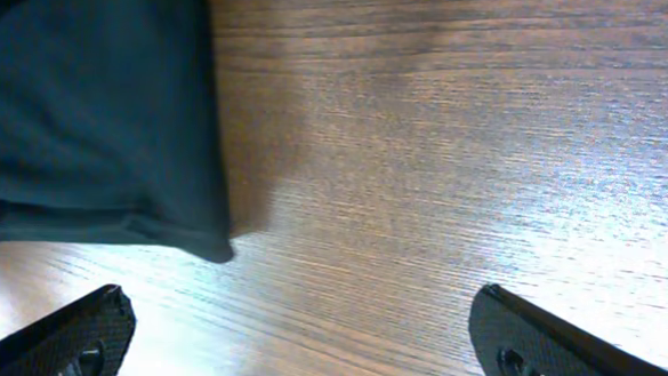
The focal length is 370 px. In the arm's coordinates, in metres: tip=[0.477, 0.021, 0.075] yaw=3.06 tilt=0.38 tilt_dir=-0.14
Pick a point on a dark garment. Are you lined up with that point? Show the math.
Dark garment: pixel (80, 160)
Spot straight below the gripper: (368, 179)
Gap right in the picture ≈ -0.170 m
Gap up in the picture ≈ -0.013 m, after correcting for the viewing angle (in raw pixels, the point is above the landing spot)
Picture right, in the arm's axes = (cos(yaw), sin(yaw)) = (cos(3.06), sin(3.06)) = (-0.997, 0.082)
Picture up, in the arm's axes = (-sin(yaw), cos(yaw)) = (-0.082, -0.997)
Move = gap right * picture right + gap up * picture up = -0.170 * (-0.997, 0.082) + (-0.013) * (-0.082, -0.997) = (0.171, -0.001) m
Goal = tip + move = (0.477, 0.021) + (0.171, -0.001) = (0.648, 0.020) m
Distance to move = sqrt(0.171^2 + (-0.001)^2) = 0.171 m
Lined up (within 0.02 m)? 0.171 >= 0.02, so no
